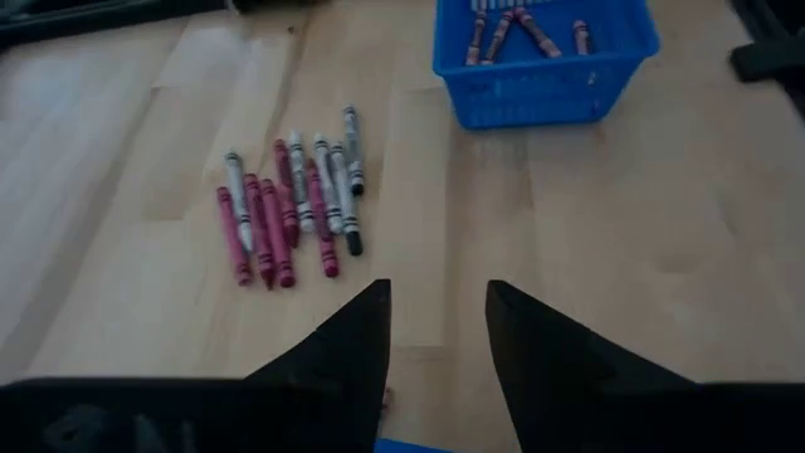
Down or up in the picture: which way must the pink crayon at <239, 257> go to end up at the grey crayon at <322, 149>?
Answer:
Up.
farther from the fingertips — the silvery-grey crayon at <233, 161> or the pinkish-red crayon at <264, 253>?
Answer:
The silvery-grey crayon.
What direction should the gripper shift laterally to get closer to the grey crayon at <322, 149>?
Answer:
Left.
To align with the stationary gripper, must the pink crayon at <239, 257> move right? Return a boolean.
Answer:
True
